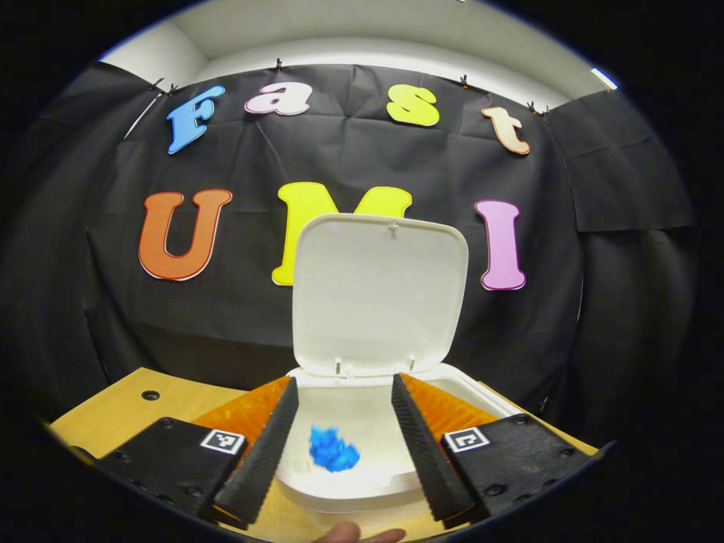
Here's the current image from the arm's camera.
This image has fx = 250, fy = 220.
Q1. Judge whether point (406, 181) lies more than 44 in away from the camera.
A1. no

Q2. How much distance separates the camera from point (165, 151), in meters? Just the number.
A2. 0.476

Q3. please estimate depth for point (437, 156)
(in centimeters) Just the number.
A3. 60.2

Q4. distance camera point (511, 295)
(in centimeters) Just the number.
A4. 59.8

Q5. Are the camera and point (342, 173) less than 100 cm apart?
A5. yes

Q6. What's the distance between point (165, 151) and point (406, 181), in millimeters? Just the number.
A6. 764

